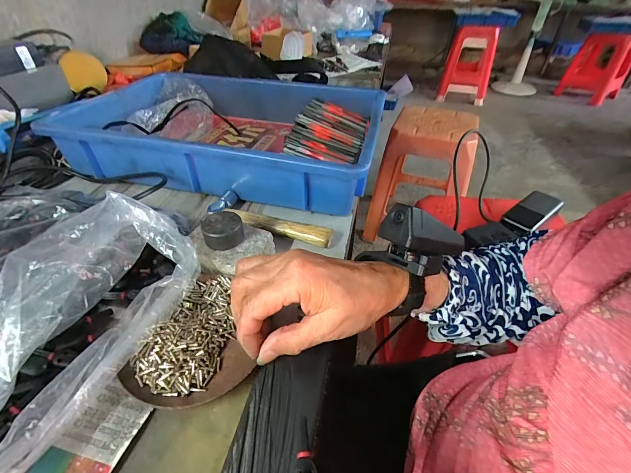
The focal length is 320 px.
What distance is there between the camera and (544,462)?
172mm

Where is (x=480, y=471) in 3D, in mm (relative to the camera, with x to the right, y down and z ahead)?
(109, 156, 209)

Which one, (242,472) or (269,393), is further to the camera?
(269,393)

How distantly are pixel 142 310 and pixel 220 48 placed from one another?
57.2cm

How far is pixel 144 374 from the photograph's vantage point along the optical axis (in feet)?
0.738

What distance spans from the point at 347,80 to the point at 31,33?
69.7 centimetres

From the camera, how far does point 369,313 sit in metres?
0.223

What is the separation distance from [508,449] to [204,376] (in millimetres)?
209

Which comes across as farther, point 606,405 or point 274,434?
point 274,434

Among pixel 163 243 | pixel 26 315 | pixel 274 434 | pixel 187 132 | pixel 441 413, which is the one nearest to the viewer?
pixel 274 434

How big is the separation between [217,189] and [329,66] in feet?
2.312

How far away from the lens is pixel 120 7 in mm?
737

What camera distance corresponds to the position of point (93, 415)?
0.704 ft

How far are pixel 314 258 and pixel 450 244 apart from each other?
11.0cm

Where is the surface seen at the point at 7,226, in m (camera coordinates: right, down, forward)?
(-0.304, -0.010, 0.312)

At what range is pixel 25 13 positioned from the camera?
0.553 metres

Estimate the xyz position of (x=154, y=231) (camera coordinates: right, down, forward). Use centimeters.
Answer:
(-14.4, -0.5, 28.3)

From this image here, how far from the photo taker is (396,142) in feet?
3.577

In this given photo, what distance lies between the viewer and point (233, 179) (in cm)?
39.3

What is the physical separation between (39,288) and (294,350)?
7.56 inches

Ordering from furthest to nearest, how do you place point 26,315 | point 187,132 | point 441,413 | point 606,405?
point 187,132 > point 441,413 > point 26,315 > point 606,405

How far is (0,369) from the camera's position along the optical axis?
0.629 feet

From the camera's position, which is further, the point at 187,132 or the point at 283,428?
the point at 187,132
